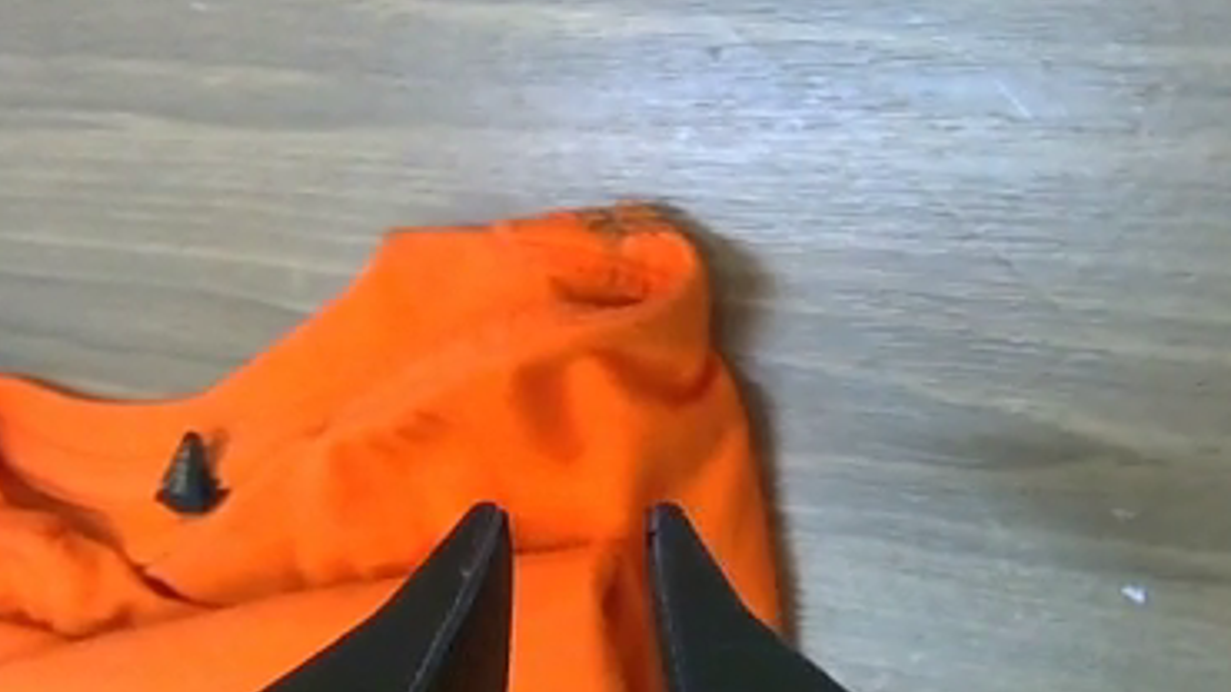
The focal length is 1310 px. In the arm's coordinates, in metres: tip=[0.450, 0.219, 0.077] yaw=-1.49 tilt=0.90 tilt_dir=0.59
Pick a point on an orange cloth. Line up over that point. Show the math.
Orange cloth: at (530, 367)
Spot straight below the gripper: (785, 448)
Gap right in the image ≈ -0.028 m
Gap up in the image ≈ 0.013 m
Image right, in the arm's axes = (cos(yaw), sin(yaw)) = (cos(-1.49), sin(-1.49)) = (0.081, -0.997)
Image up, in the arm's axes = (-sin(yaw), cos(yaw)) = (0.997, 0.081)
Move = gap right × image right + gap up × image up = -0.028 × (0.081, -0.997) + 0.013 × (0.997, 0.081) = (0.011, 0.029) m
Target = tip + move = (0.450, 0.219) + (0.011, 0.029) = (0.461, 0.248) m
Length of the move = √(0.011² + 0.029²) = 0.031 m
Lined up before moving (within 0.02 m)? 0.031 ≥ 0.02, so no
